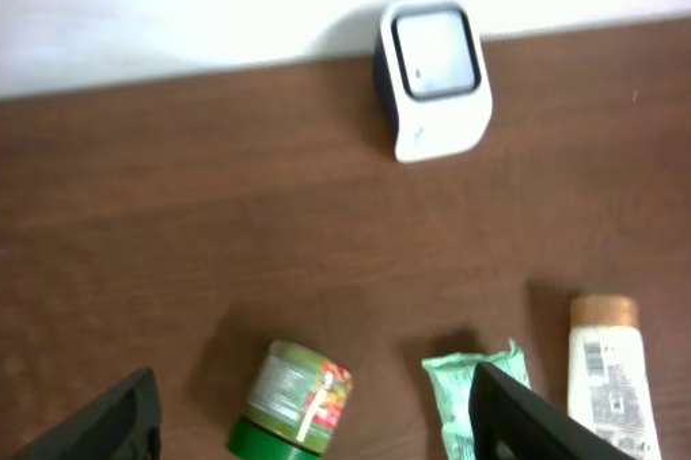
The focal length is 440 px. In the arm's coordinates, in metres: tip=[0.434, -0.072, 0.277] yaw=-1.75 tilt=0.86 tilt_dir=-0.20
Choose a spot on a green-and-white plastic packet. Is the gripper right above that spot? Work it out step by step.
Green-and-white plastic packet: pixel (450, 368)
Where the gripper would land: (304, 409)
Gap right in the picture: about 0.112 m
Gap up in the picture: about 0.032 m
Picture right, in the arm's axes = (cos(yaw), sin(yaw)) = (cos(-1.75), sin(-1.75)) = (-0.178, -0.984)
Picture up, in the arm's axes = (-sin(yaw), cos(yaw)) = (0.984, -0.178)
Move = gap right * picture right + gap up * picture up = 0.112 * (-0.178, -0.984) + 0.032 * (0.984, -0.178) = (0.012, -0.116) m
Target = tip + move = (0.434, -0.072) + (0.012, -0.116) = (0.446, -0.188) m
Distance to move = sqrt(0.012^2 + (-0.116)^2) = 0.117 m
Lined up (within 0.02 m)? 0.117 >= 0.02, so no
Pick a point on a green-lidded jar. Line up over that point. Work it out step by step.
Green-lidded jar: pixel (284, 428)
Where the gripper would land: (304, 409)
Gap right in the picture: about -0.013 m
Gap up in the picture: about -0.012 m
Picture right, in the arm's axes = (cos(yaw), sin(yaw)) = (cos(-1.75), sin(-1.75)) = (-0.178, -0.984)
Picture up, in the arm's axes = (-sin(yaw), cos(yaw)) = (0.984, -0.178)
Move = gap right * picture right + gap up * picture up = -0.013 * (-0.178, -0.984) + (-0.012) * (0.984, -0.178) = (-0.009, 0.015) m
Target = tip + move = (0.434, -0.072) + (-0.009, 0.015) = (0.425, -0.057) m
Distance to move = sqrt((-0.009)^2 + 0.015^2) = 0.017 m
Lined up before the move (within 0.02 m)? 0.017 < 0.02, so yes
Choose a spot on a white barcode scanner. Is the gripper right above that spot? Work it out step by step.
White barcode scanner: pixel (432, 84)
Where the gripper would land: (304, 409)
Gap right in the picture: about 0.107 m
Gap up in the picture: about 0.268 m
Picture right, in the arm's axes = (cos(yaw), sin(yaw)) = (cos(-1.75), sin(-1.75)) = (-0.178, -0.984)
Picture up, in the arm's axes = (-sin(yaw), cos(yaw)) = (0.984, -0.178)
Move = gap right * picture right + gap up * picture up = 0.107 * (-0.178, -0.984) + 0.268 * (0.984, -0.178) = (0.245, -0.153) m
Target = tip + move = (0.434, -0.072) + (0.245, -0.153) = (0.679, -0.225) m
Distance to move = sqrt(0.245^2 + (-0.153)^2) = 0.289 m
Lined up (within 0.02 m)? 0.289 >= 0.02, so no
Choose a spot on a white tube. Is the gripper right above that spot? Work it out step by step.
White tube: pixel (610, 396)
Where the gripper would land: (304, 409)
Gap right in the picture: about 0.229 m
Gap up in the picture: about 0.011 m
Picture right, in the arm's axes = (cos(yaw), sin(yaw)) = (cos(-1.75), sin(-1.75)) = (-0.178, -0.984)
Picture up, in the arm's axes = (-sin(yaw), cos(yaw)) = (0.984, -0.178)
Move = gap right * picture right + gap up * picture up = 0.229 * (-0.178, -0.984) + 0.011 * (0.984, -0.178) = (-0.030, -0.227) m
Target = tip + move = (0.434, -0.072) + (-0.030, -0.227) = (0.404, -0.299) m
Distance to move = sqrt((-0.030)^2 + (-0.227)^2) = 0.229 m
Lined up (within 0.02 m)? 0.229 >= 0.02, so no
